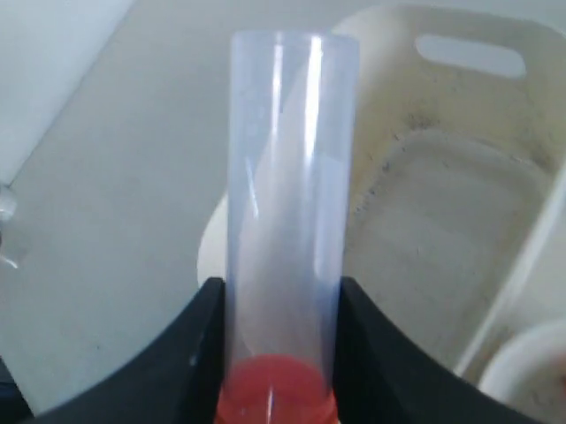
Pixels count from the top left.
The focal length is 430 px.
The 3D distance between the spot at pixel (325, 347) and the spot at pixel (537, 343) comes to 16.5 cm.
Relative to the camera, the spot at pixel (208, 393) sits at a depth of 6.6 cm.
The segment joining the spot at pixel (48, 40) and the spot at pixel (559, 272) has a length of 77.9 cm.
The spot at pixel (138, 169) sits 59.8 cm from the camera.
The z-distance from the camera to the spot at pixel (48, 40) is 72.6 cm.
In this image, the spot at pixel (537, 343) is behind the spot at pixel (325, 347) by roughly 11.9 cm.
